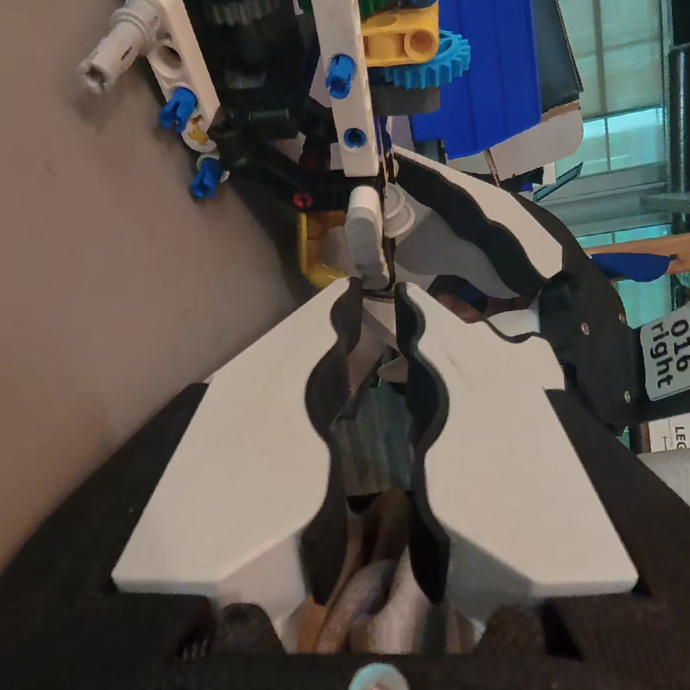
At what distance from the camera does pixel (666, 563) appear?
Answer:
around 64 millimeters
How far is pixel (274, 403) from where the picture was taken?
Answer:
around 93 millimeters
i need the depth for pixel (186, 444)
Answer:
around 86 millimeters
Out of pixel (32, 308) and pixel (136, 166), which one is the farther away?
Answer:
pixel (136, 166)
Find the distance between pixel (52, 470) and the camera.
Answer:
around 82 millimeters
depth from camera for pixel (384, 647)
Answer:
around 188 millimeters
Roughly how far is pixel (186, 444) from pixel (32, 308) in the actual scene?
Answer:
around 30 millimeters
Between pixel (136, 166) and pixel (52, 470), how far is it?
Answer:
around 59 millimeters
